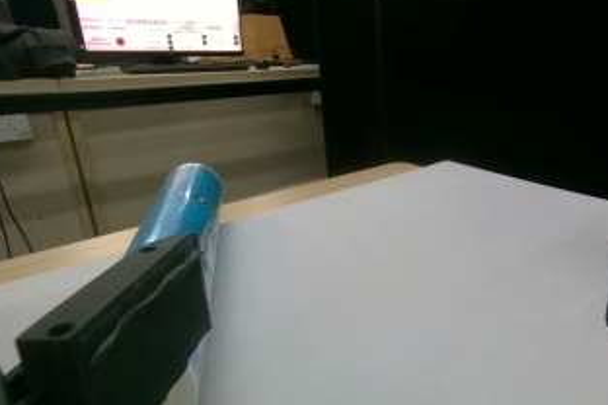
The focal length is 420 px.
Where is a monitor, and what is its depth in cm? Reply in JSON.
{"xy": [156, 18], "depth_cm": 129.5}
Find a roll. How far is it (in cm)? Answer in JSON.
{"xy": [184, 213], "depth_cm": 32.9}
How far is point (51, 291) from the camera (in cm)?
31.8
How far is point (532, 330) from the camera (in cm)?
29.0
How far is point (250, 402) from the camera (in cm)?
22.7
